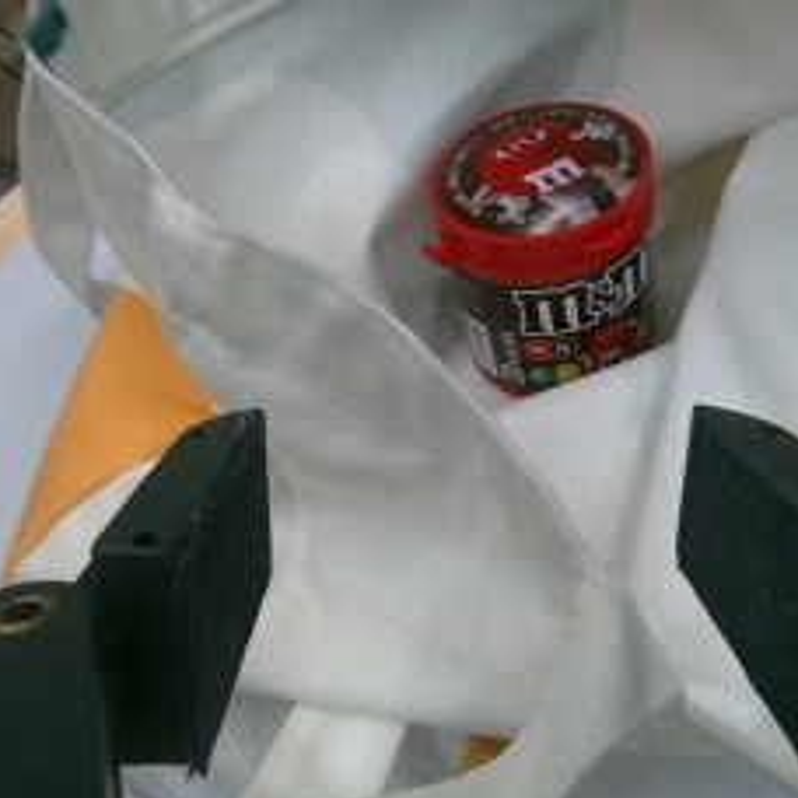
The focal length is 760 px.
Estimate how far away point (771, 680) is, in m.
0.082
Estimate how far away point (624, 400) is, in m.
0.213
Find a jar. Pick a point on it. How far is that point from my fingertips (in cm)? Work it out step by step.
Where the fingertips would meet: at (464, 470), depth ≈ 11.4 cm
Jar: at (547, 246), depth ≈ 20.2 cm
Ahead = object depth - fingertip depth = 20.2 - 11.4 = 8.8 cm
Right of the fingertips ≈ 3.0 cm
Down from the fingertips ≈ -5.4 cm
Total distance = √(ahead² + right² + down²) = √(8.8² + 3.0² + (-5.4)²) = 10.8 cm
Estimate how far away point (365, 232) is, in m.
0.236
